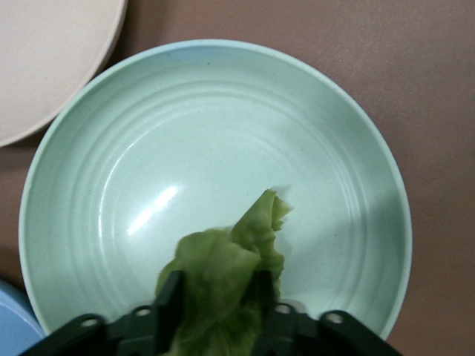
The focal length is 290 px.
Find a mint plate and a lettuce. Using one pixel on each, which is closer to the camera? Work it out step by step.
Mint plate: pixel (148, 148), depth ≈ 16.5 cm
Lettuce: pixel (223, 271), depth ≈ 13.8 cm
Compare the depths: 13.8 < 16.5
Answer: lettuce
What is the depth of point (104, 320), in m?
0.113
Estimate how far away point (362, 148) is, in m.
0.144
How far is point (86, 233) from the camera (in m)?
0.161
